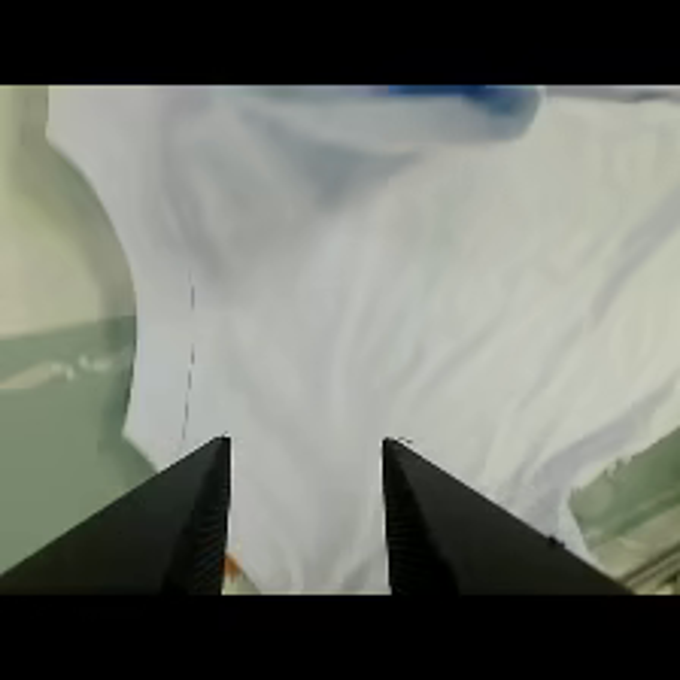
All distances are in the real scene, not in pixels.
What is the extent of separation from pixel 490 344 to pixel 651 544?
1.039ft

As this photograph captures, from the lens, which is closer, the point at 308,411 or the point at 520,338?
the point at 308,411

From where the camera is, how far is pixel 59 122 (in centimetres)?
25.2

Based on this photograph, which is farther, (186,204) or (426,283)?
(426,283)

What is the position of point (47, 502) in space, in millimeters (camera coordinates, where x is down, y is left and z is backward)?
(60, 106, -288)

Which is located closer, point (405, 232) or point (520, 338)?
point (405, 232)

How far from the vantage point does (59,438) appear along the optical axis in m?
0.283

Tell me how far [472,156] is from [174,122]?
0.522 feet

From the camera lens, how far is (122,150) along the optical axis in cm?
26.7

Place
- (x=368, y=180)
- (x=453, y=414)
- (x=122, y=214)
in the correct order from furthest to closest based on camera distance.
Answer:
(x=453, y=414), (x=368, y=180), (x=122, y=214)

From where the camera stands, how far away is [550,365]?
453 mm

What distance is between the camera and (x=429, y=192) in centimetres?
35.5

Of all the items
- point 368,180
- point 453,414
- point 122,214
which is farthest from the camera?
point 453,414

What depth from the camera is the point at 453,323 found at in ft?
1.283

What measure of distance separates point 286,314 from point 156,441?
8.0 centimetres

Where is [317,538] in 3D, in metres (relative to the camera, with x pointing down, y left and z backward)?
(0.098, 0.000, -0.381)

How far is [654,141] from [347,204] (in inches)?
9.16

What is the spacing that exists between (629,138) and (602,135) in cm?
2.7

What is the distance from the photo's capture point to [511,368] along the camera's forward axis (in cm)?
43.1

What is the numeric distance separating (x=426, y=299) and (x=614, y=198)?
0.154m

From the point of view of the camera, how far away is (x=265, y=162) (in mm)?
301

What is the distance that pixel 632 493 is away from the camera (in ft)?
1.852

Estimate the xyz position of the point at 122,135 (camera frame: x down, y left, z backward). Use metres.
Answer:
(-0.079, 0.070, -0.265)
